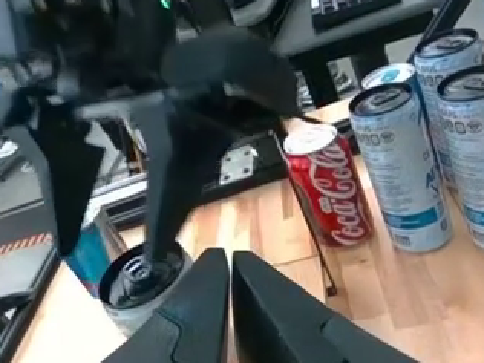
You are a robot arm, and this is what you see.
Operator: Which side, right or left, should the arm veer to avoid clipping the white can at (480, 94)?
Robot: Left.
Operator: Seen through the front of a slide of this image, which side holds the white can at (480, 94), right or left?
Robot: Right.
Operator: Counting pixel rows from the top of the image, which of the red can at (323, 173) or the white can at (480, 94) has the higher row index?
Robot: The red can.
